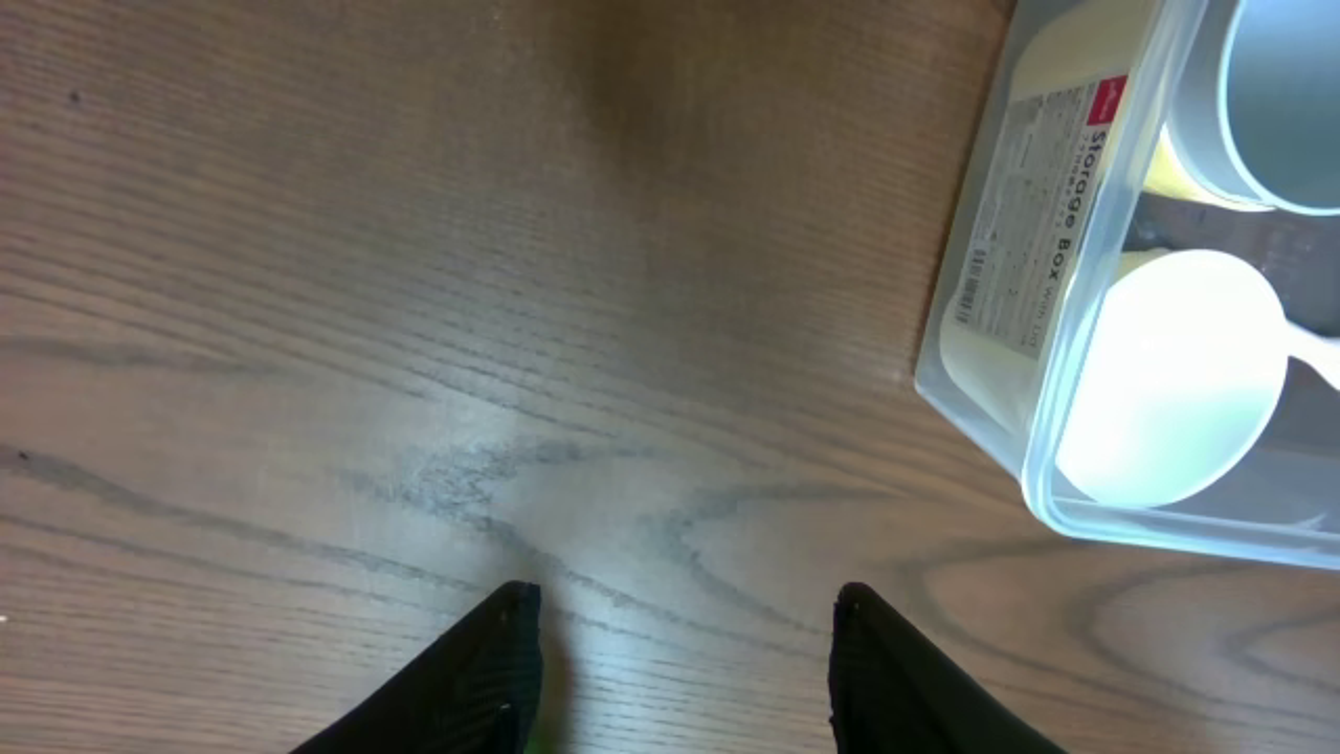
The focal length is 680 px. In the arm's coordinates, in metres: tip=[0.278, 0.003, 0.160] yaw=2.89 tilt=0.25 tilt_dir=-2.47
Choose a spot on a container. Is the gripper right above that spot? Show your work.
Container: pixel (1073, 164)
Going straight down, the gripper lands at: (603, 357)
Error right in the picture ≈ 0.131 m
Error up in the picture ≈ 0.070 m
Picture right, in the arm's axes = (cos(yaw), sin(yaw)) = (cos(2.89), sin(2.89)) = (-0.969, 0.249)
Picture up, in the arm's axes = (-sin(yaw), cos(yaw)) = (-0.249, -0.969)
Move = error right * picture right + error up * picture up = 0.131 * (-0.969, 0.249) + 0.070 * (-0.249, -0.969) = (-0.144, -0.035) m
Goal = tip + move = (0.278, 0.003) + (-0.144, -0.035) = (0.134, -0.032) m
Length of the move = sqrt((-0.144)^2 + (-0.035)^2) = 0.148 m
Lined up (within 0.02 m)? 0.148 >= 0.02, so no
